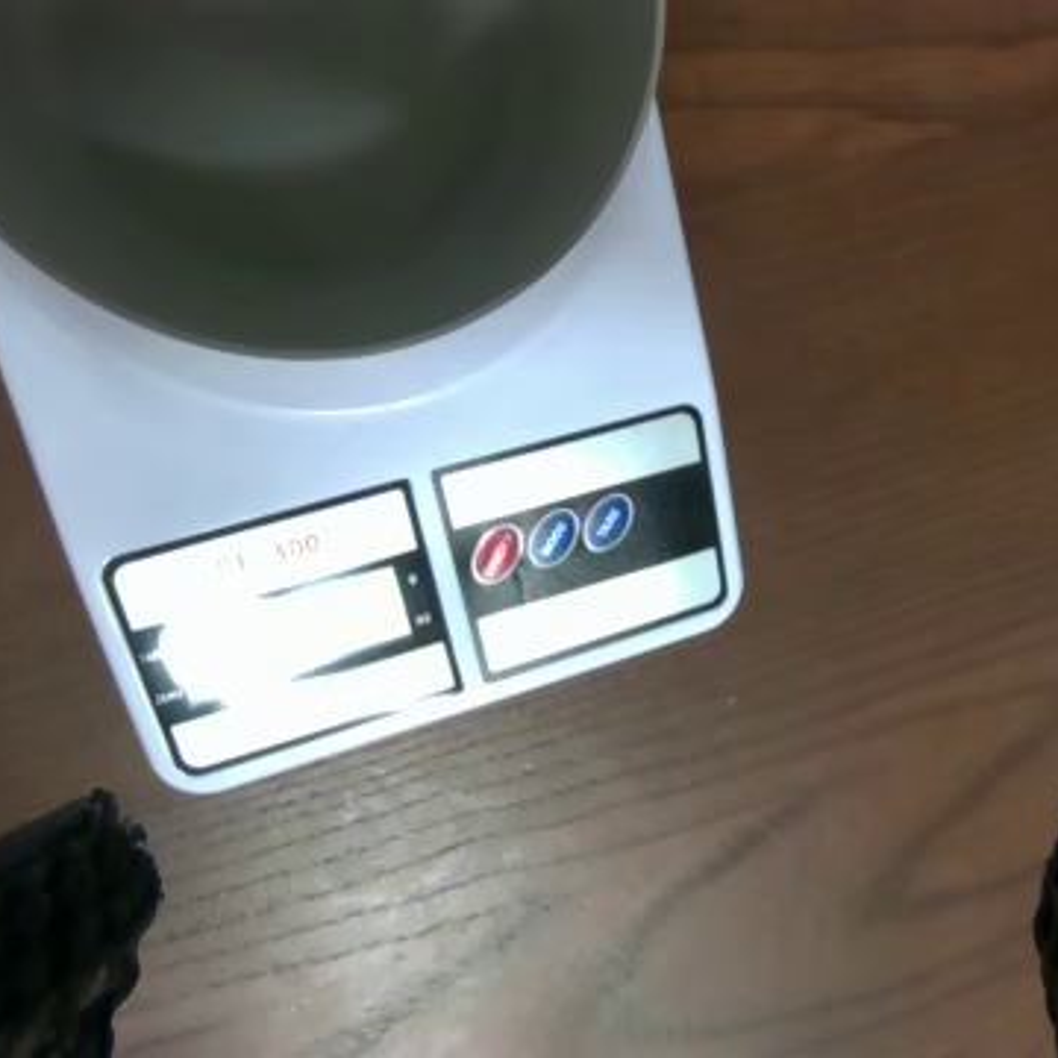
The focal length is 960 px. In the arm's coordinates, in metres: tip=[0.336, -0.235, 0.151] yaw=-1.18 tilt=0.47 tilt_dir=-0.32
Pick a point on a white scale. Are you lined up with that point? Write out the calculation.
White scale: pixel (392, 533)
Going straight down, the gripper lands at: (411, 612)
Offset right in the image ≈ -0.005 m
Offset up in the image ≈ 0.020 m
Image right, in the arm's axes = (cos(yaw), sin(yaw)) = (cos(-1.18), sin(-1.18)) = (0.381, -0.925)
Image up, in the arm's axes = (-sin(yaw), cos(yaw)) = (0.925, 0.381)
Move = offset right × image right + offset up × image up = -0.005 × (0.381, -0.925) + 0.020 × (0.925, 0.381) = (0.017, 0.012) m
New position = tip + move = (0.336, -0.235) + (0.017, 0.012) = (0.353, -0.223) m
Length of the move = √(0.017² + 0.012²) = 0.021 m
Lined up (within 0.02 m)? 0.021 ≥ 0.02, so no
